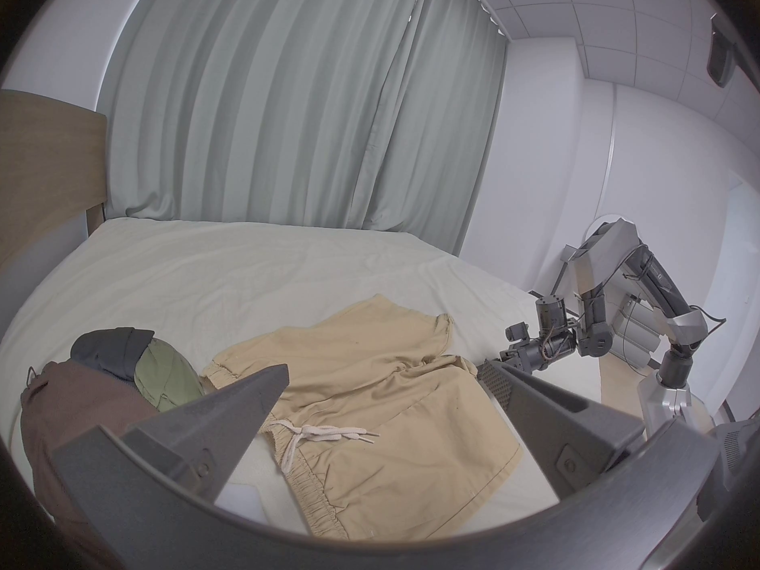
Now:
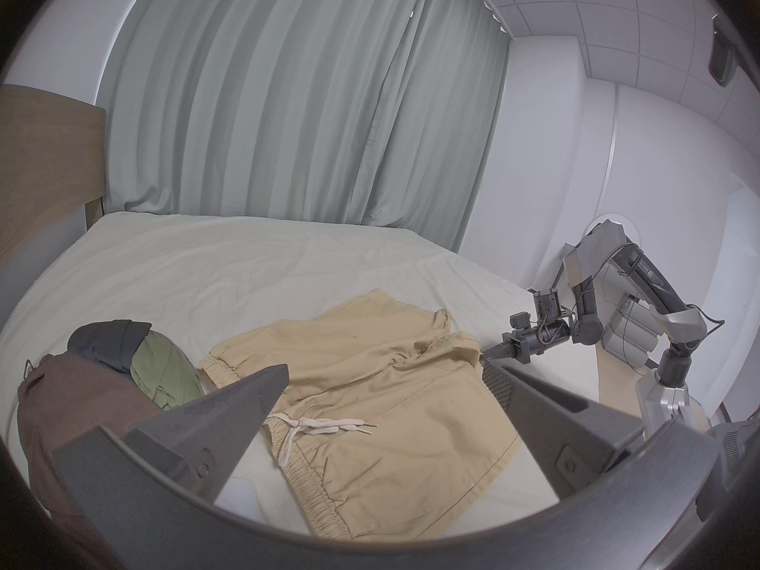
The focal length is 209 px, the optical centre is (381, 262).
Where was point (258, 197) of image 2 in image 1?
[259, 202]
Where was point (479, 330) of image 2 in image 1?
[481, 336]
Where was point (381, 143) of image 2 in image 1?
[381, 148]
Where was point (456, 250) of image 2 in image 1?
[457, 253]
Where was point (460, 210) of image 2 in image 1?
[461, 213]
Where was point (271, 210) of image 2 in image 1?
[272, 215]
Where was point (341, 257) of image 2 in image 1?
[342, 262]
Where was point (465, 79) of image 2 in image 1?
[464, 83]
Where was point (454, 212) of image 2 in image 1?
[455, 215]
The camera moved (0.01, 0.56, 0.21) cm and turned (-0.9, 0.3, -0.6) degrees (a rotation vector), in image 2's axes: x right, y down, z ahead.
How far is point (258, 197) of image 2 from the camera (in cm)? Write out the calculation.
Match in image 1: (259, 202)
Lens distortion: too large to triangulate
Depth ≈ 97.4 cm
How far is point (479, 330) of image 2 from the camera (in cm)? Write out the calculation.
Match in image 1: (481, 336)
Lens distortion: too large to triangulate
Depth ≈ 51.6 cm
